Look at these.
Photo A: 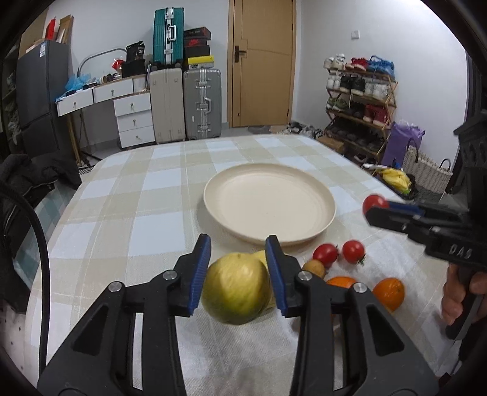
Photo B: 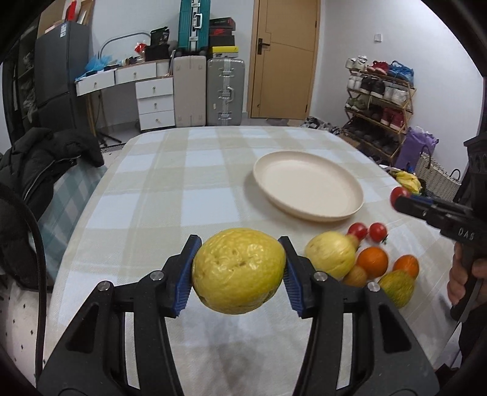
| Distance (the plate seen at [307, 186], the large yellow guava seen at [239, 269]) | 30.5 centimetres |
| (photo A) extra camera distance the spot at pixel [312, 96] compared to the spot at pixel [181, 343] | 218.9 centimetres |
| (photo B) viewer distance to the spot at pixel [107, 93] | 175.0 centimetres |
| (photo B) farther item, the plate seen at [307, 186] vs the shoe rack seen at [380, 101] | the shoe rack |
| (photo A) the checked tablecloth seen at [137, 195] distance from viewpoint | 34.3 centimetres |
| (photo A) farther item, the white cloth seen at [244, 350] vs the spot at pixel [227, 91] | the spot at pixel [227, 91] |
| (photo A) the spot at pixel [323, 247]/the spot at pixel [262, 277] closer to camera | the spot at pixel [262, 277] |
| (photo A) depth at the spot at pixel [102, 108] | 173.7 centimetres |
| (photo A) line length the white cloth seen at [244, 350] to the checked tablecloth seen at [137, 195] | 33.3 centimetres |
